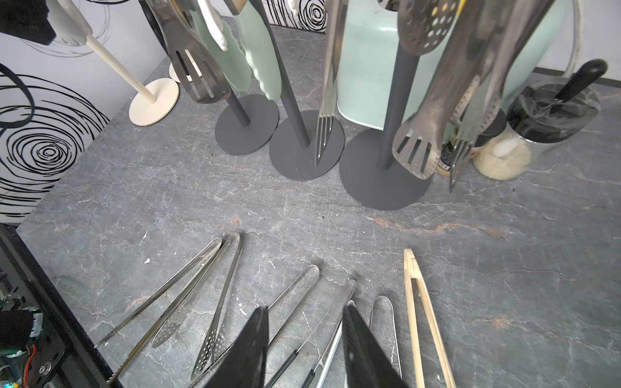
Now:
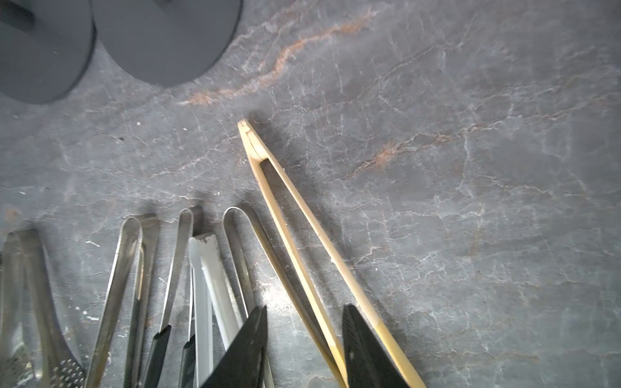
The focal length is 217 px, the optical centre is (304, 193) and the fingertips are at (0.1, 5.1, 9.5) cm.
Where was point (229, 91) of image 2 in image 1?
[401, 227]
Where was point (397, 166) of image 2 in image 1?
[508, 334]
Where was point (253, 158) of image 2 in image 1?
[410, 275]
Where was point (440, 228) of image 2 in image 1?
out of view
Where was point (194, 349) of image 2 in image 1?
[313, 381]
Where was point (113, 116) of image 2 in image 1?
[323, 203]
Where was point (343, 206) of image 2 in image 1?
[459, 340]
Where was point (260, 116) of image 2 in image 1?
[416, 250]
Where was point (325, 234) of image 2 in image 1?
[444, 354]
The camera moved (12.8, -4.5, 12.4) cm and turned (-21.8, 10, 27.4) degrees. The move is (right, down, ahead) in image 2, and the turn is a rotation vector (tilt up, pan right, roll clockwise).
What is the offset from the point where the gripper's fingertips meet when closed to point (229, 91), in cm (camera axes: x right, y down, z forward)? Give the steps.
Match in image 1: (401, 227)
Lens distortion: small
With the camera's turn undone = (401, 227) rotated by (21.8, -10, -27.4) degrees = (348, 107)
Parallax in x = 348 - 229 = 119 px
Pixels from centre = 348 - 304 = 44 px
Depth = (focal length × move right - pixels from centre × move ahead) / parallax = (217 × 12.8 - 44 × 12.4) / 119 = (2777.6 - 545.6) / 119 = 2232 / 119 = 18.8 cm
Right of the camera ≈ -6.4 cm
Down from the camera ≈ -8.1 cm
From the fingertips = (right, down, depth) - fingertips = (-6.4, -8.1, 18.8) - (0.1, 5.1, 9.5) = (-6.5, -13.2, 9.3) cm
Is that point where the fingertips would close? no
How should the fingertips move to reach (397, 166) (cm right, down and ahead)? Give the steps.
Match in image 1: (508, 334)
Lens distortion: small
With the camera's turn undone = (508, 334) rotated by (21.8, -10, -27.4) degrees = (451, 152)
Parallax in x = 451 - 397 = 54 px
Pixels from centre = 451 - 304 = 147 px
Depth = (focal length × move right - pixels from centre × move ahead) / parallax = (217 × 12.8 - 147 × 12.4) / 54 = (2777.6 - 1822.8) / 54 = 954.8 / 54 = 17.7 cm
Right of the camera = (x - centre x) × depth / focal length = (397 - 304) × 17.7 / 217 = 7.6 cm
Down from the camera = (y - centre y) × depth / focal length = (166 - 193) × 17.7 / 217 = -2.2 cm
From the fingertips = (right, down, depth) - fingertips = (7.6, -2.2, 17.7) - (0.1, 5.1, 9.5) = (7.5, -7.3, 8.2) cm
Is that point where the fingertips would close? no
